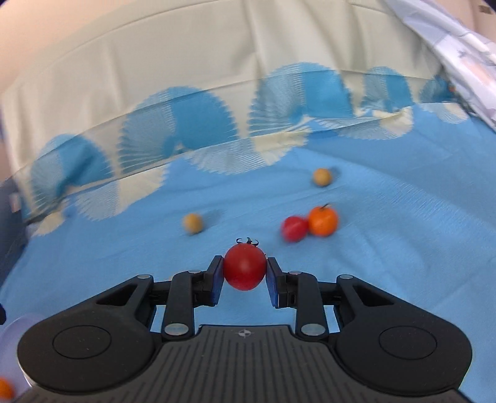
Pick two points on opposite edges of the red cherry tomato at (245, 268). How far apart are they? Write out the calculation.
Real span ≈ 2.9 cm
Endpoints: (245, 241), (245, 290)
Span in pixels = 290 - 241 = 49 px
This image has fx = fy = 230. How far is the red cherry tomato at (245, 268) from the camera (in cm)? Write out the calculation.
Distance from the camera = focal length × real span / span in pixels = 230 × 2.9 / 49 = 13.6 cm
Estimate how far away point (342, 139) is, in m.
0.41
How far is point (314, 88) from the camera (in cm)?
45.5
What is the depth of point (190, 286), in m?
0.09
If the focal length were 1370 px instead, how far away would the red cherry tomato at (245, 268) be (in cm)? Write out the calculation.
Distance from the camera = focal length × real span / span in pixels = 1370 × 2.9 / 49 = 81.1 cm
